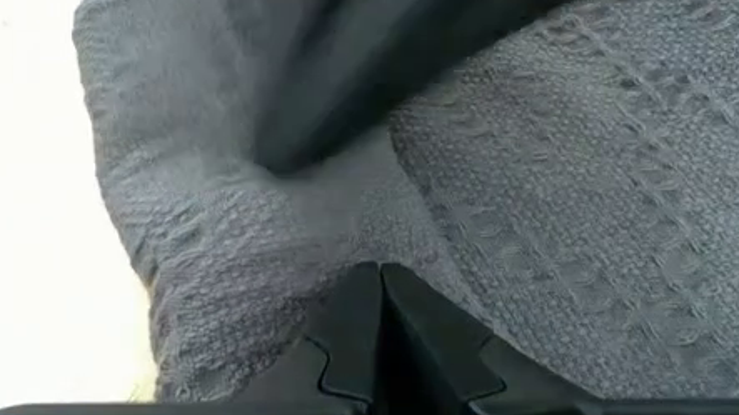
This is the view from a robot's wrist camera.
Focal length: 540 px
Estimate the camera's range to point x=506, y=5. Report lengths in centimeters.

8.7 cm.

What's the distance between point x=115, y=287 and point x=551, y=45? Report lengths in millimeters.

144 mm.

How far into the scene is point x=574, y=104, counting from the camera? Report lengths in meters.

0.149 m.

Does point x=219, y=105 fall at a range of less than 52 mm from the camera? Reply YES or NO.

NO.

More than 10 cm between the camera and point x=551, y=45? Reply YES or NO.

YES.

